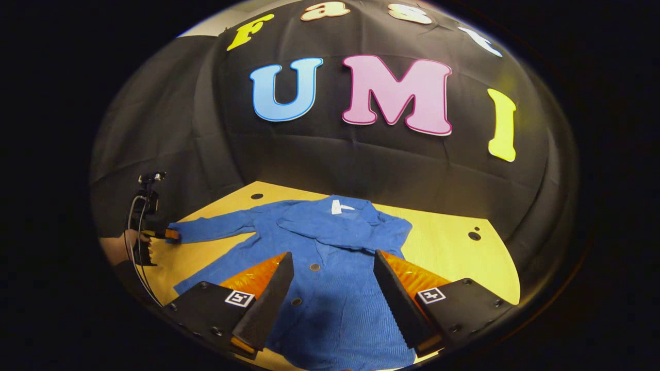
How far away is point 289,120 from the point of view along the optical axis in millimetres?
553

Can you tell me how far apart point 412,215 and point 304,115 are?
56.7cm

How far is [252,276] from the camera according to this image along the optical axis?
0.093 meters

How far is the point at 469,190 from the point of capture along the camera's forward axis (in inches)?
18.01

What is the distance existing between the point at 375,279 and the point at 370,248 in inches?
3.33

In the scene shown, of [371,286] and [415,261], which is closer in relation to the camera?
[371,286]

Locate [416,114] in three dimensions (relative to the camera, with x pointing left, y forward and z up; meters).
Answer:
(-0.263, 0.409, 0.263)

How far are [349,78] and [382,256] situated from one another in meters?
0.562

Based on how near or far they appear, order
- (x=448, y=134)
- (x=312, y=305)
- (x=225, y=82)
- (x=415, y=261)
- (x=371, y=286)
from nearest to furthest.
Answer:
(x=312, y=305) < (x=371, y=286) < (x=415, y=261) < (x=448, y=134) < (x=225, y=82)

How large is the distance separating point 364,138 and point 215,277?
0.616 meters

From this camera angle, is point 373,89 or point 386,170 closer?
point 373,89

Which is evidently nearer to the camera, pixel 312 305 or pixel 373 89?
pixel 312 305

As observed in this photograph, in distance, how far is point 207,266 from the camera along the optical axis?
10.84 inches

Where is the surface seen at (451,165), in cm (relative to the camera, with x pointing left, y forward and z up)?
(-41.2, 44.4, 9.5)

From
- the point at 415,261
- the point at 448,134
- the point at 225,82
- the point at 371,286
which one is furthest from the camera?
the point at 225,82

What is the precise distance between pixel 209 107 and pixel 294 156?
552 mm

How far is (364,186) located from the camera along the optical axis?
61.3 cm

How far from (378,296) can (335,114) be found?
581 mm

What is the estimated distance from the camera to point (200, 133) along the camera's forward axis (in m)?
0.557

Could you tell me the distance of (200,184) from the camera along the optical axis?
0.683m

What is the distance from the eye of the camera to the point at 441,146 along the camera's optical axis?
429 mm

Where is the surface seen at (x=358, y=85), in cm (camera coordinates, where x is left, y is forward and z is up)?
(-8.9, 42.2, 37.7)

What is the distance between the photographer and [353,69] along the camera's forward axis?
15.56 inches
